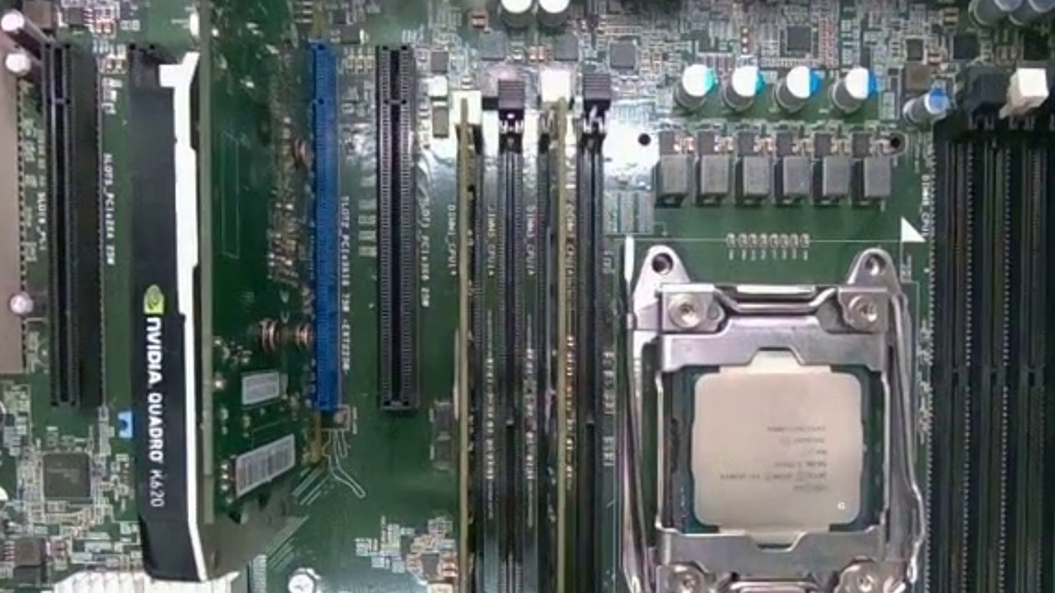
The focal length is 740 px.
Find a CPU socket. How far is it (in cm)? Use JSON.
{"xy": [775, 444], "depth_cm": 18.5}
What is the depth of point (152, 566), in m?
0.12
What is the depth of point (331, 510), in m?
0.19
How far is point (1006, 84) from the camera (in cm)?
17.5
